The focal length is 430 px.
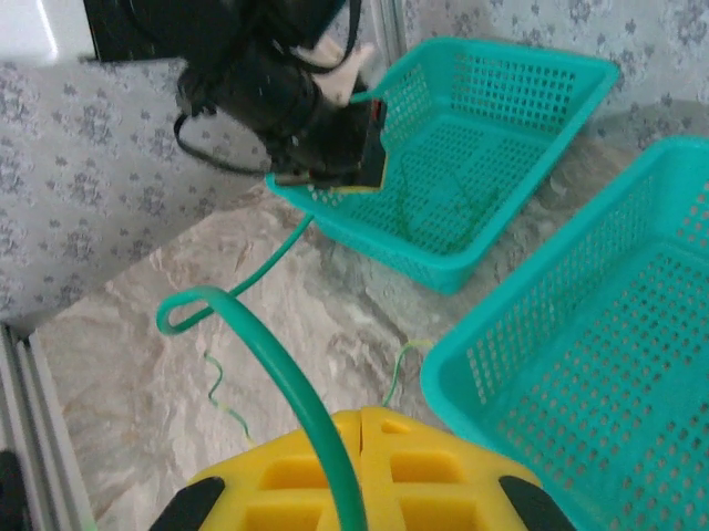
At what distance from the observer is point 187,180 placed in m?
0.649

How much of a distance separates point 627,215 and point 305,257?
1.132 ft

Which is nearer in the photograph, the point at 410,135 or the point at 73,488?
the point at 73,488

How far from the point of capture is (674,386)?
0.354m

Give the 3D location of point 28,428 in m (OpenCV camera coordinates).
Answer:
(-0.359, 0.179, 0.469)

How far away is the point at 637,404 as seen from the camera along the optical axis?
354 millimetres

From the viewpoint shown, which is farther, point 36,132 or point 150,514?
point 36,132

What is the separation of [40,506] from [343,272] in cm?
37.5

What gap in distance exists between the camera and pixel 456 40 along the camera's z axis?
58.2 centimetres

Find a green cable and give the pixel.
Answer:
[299,401]

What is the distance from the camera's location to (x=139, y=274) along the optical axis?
58.1cm

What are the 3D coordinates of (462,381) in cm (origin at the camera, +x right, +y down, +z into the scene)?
(8.1, 8.8, 32.9)

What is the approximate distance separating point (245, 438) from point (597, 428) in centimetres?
30.8

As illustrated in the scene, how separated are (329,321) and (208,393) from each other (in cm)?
14.5

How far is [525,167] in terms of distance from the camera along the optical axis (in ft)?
1.809

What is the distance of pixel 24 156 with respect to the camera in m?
0.502

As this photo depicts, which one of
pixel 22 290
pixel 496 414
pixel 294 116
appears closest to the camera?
pixel 294 116

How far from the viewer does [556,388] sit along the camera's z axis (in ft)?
1.224
